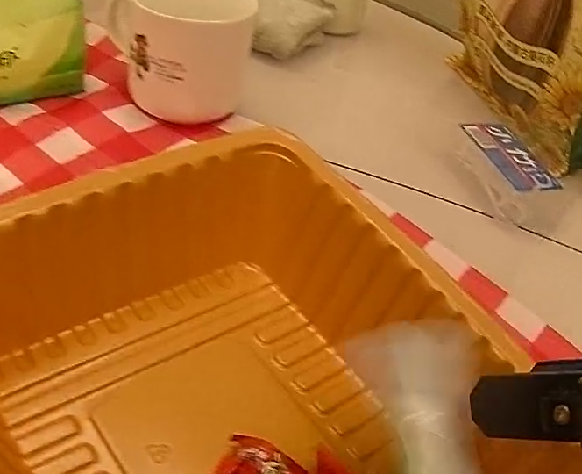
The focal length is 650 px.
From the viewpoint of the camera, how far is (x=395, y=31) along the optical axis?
0.660 meters

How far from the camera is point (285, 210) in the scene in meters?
0.338

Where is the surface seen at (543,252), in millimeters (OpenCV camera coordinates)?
(178, 5, 436)

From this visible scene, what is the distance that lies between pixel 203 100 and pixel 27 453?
26.2 centimetres

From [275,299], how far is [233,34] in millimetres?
177

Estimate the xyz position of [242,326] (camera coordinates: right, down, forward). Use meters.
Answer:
(-0.024, 0.044, 0.322)

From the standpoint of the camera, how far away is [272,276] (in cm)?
34.9

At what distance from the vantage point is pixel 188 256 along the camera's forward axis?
32.9cm

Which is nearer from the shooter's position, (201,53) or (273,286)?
(273,286)

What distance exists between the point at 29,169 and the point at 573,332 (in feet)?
1.159

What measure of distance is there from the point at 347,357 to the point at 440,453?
87 millimetres

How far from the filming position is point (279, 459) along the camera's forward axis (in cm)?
24.9

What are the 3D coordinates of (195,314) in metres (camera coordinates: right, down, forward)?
(-0.047, 0.038, 0.321)

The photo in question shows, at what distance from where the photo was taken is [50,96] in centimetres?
44.2

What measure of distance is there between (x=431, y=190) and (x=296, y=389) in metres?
0.209

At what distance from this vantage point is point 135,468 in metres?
0.252

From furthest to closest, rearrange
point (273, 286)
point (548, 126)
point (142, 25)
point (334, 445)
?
1. point (548, 126)
2. point (142, 25)
3. point (273, 286)
4. point (334, 445)

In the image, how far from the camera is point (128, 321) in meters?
0.307

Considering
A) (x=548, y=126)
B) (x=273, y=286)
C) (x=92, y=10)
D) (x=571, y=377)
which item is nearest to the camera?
(x=571, y=377)

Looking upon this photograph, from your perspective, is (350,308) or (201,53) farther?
(201,53)

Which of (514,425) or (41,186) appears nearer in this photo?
(514,425)

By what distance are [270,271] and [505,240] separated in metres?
0.181

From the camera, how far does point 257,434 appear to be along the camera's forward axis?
0.912ft
